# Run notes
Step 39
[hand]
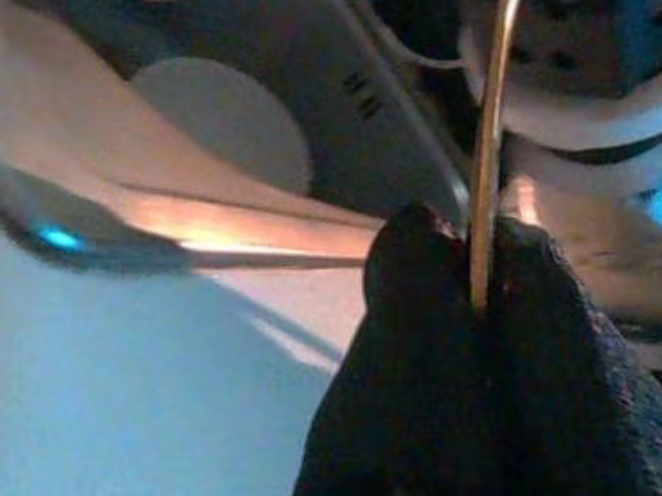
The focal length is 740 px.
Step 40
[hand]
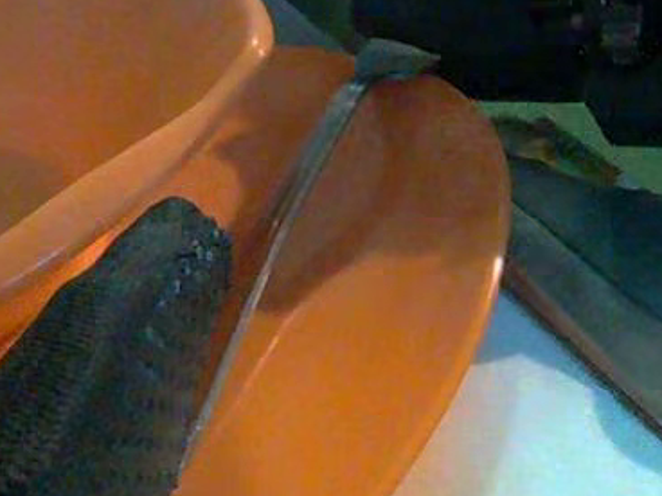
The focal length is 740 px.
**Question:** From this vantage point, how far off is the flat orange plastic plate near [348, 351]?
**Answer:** 0.160 metres

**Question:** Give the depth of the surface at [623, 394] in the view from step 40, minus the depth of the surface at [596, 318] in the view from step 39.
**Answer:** 0.084 metres

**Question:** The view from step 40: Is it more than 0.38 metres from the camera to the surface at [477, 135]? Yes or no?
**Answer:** no

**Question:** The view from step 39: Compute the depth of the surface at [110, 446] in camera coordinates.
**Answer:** 0.145 metres

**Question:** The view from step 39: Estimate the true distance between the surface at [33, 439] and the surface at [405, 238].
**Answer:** 0.082 metres

